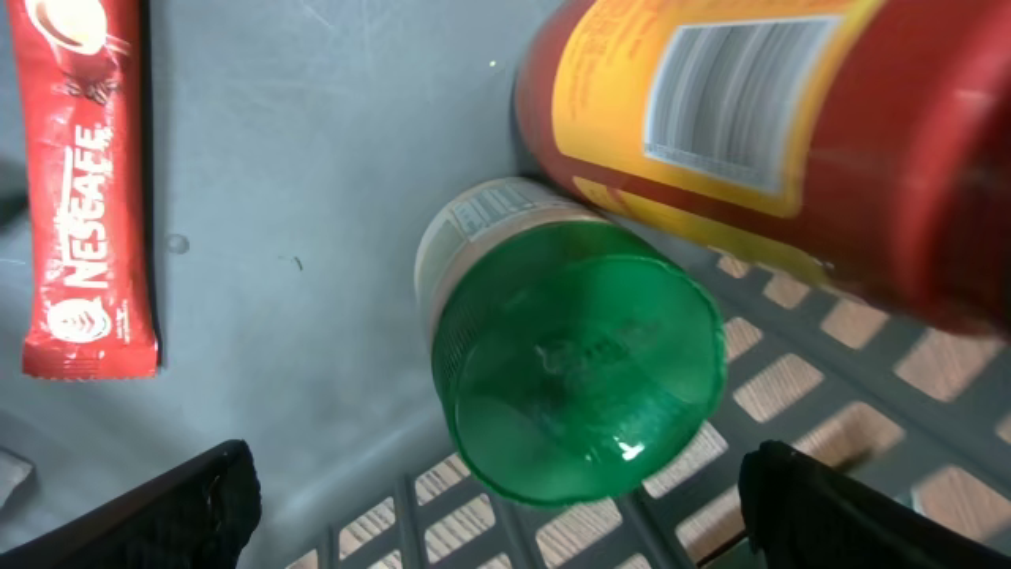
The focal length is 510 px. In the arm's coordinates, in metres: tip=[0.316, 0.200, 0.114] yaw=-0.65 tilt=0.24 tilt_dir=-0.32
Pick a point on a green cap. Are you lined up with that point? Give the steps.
Green cap: pixel (577, 348)
Where the gripper would land: (486, 419)
Gap right in the picture: about 0.019 m
Gap up in the picture: about 0.015 m
Picture right, in the arm's axes = (cos(yaw), sin(yaw)) = (cos(-0.65), sin(-0.65)) = (0.796, -0.605)
Picture up, in the arm's axes = (-sin(yaw), cos(yaw)) = (0.605, 0.796)
Move = gap right * picture right + gap up * picture up = 0.019 * (0.796, -0.605) + 0.015 * (0.605, 0.796) = (0.024, 0.000) m
Target = tip + move = (0.316, 0.200) + (0.024, 0.000) = (0.340, 0.200) m
Distance to move = sqrt(0.024^2 + 0.000^2) = 0.024 m
Lined up (within 0.02 m)? 0.024 >= 0.02, so no
